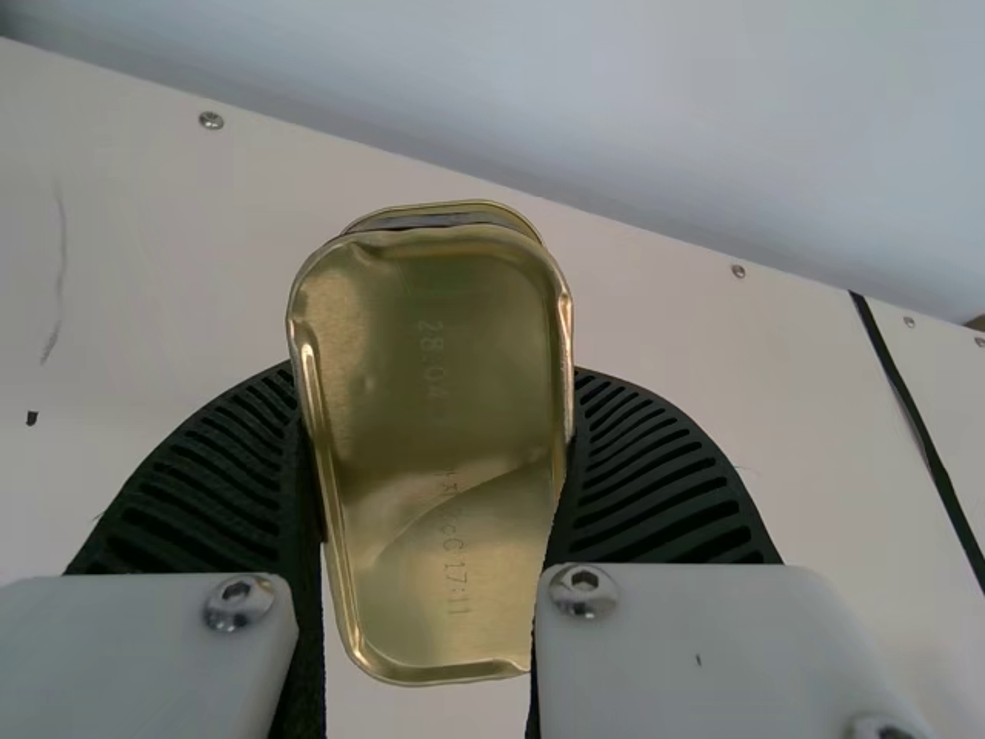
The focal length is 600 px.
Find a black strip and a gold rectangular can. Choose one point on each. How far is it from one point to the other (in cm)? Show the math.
Black strip: at (945, 488), depth ~ 52.5 cm
Gold rectangular can: at (428, 316), depth ~ 10.0 cm
Offset in the image plane ~ 42.9 cm
Depth offset = 52.5 - 10.0 = 42.5 cm
Straight-line distance = sqrt(offset in the image plane**2 + depth offset**2) = sqrt(42.9**2 + 42.5**2) = 60.4 cm
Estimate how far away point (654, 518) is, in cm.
8.6
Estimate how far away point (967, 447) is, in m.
0.573
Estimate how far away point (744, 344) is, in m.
0.495
